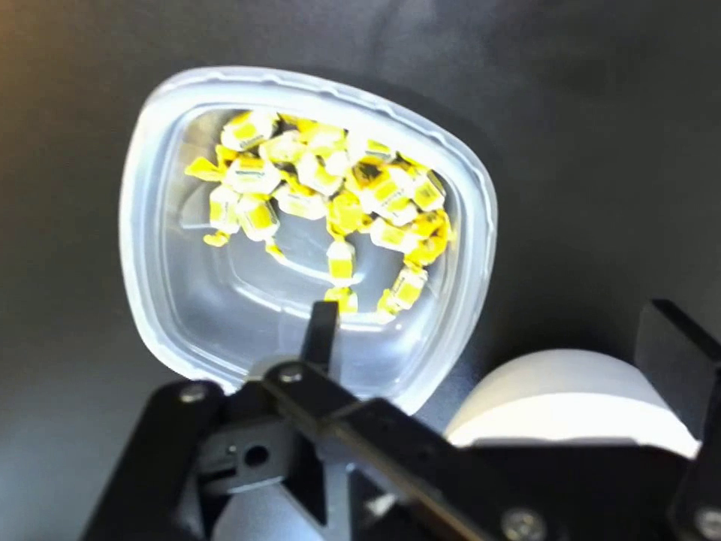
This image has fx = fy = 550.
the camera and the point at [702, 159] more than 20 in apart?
No.
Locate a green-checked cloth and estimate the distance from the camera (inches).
I can't answer that: there isn't a green-checked cloth in the photo.
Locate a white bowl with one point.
[575, 417]
